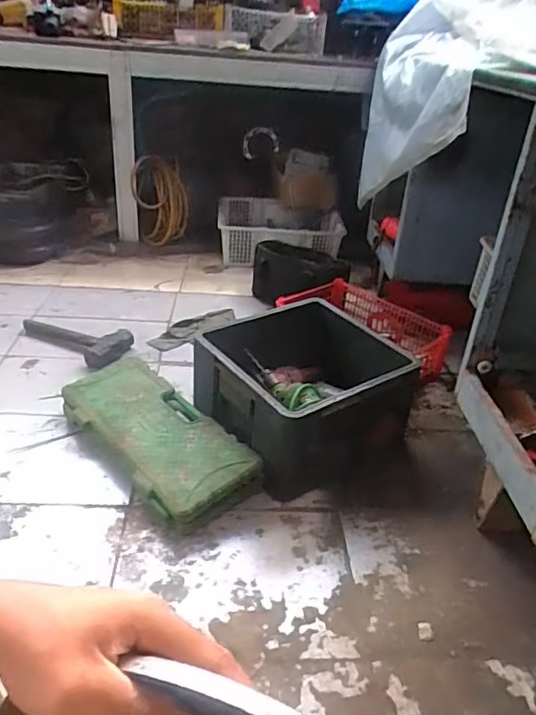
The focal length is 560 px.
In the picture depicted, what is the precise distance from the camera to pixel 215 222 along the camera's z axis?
215.5cm

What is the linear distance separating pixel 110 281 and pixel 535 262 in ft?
4.679

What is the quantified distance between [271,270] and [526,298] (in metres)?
0.973

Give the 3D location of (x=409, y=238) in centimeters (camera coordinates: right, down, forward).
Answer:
(40.3, -34.0, 158.6)

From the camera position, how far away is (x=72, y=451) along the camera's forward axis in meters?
1.176

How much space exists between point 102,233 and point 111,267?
0.986 feet

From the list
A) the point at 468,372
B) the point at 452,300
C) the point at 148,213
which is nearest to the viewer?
the point at 468,372

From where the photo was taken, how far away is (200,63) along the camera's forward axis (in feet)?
5.658

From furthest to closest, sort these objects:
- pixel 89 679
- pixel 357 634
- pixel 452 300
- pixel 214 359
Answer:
pixel 452 300, pixel 214 359, pixel 357 634, pixel 89 679

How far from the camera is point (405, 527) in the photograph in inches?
42.41

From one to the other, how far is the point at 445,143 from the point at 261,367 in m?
0.627

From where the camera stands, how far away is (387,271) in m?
1.744

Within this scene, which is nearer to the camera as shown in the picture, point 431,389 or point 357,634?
point 357,634

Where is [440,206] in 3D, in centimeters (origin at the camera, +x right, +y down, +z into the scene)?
(44.2, -38.8, 142.6)

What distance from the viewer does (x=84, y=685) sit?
0.242 meters

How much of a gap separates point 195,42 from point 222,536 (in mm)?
1487

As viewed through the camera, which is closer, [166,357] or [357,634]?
[357,634]

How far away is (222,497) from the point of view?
1034 mm

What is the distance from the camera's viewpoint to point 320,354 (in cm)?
134.4

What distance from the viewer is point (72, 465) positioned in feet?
3.777

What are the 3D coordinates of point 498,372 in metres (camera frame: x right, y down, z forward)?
(0.459, 0.030, 1.107)

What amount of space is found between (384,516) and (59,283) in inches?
54.84

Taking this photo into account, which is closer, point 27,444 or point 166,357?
point 27,444
